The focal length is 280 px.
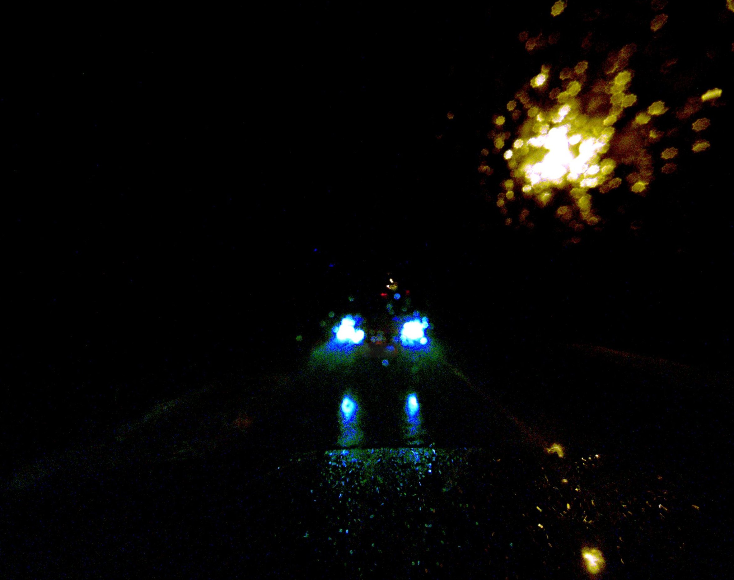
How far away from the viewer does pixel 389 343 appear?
591cm

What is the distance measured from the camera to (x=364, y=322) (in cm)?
676

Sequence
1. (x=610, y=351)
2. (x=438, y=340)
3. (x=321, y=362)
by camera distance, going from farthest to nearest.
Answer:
1. (x=438, y=340)
2. (x=610, y=351)
3. (x=321, y=362)

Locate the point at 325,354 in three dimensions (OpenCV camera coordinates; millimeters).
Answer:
(-1288, 2037, 8848)

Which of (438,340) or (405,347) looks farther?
(438,340)

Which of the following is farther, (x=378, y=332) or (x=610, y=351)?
(x=610, y=351)

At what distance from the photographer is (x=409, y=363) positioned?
19.5ft

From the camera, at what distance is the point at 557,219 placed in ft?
37.5

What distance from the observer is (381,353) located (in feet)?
19.0

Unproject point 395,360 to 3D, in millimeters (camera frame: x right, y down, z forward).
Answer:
(586, 1469, 5826)

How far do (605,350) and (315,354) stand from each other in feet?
28.5

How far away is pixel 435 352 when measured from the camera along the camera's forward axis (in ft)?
28.0

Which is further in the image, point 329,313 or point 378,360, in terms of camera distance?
point 329,313

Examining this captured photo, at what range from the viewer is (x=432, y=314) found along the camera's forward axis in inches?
1091

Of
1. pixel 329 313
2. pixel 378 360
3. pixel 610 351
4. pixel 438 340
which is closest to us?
pixel 378 360

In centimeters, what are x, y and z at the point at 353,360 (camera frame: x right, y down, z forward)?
(-28, 149, 589)

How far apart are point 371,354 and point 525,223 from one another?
1148cm

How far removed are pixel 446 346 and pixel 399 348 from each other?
14.7 ft

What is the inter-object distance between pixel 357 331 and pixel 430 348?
13.5ft

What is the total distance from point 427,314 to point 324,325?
44.3 ft

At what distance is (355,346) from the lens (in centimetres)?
592

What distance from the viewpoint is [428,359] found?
24.7 feet

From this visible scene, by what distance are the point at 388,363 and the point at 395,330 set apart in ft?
2.47
